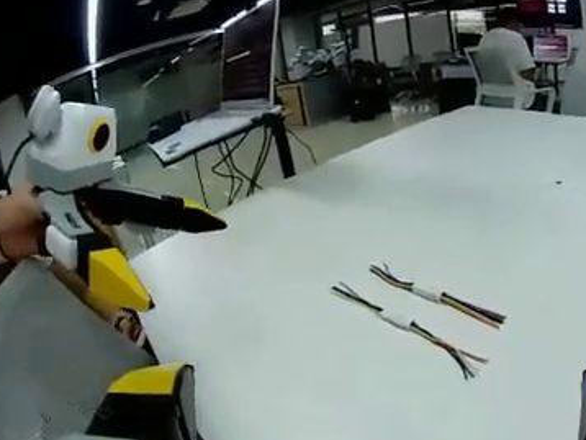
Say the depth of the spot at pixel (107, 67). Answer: 474.8 centimetres
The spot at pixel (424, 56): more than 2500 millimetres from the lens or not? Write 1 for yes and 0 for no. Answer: 1
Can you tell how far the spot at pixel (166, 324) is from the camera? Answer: 38.7 centimetres
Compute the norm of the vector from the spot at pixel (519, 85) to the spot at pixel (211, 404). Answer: 275.3 centimetres
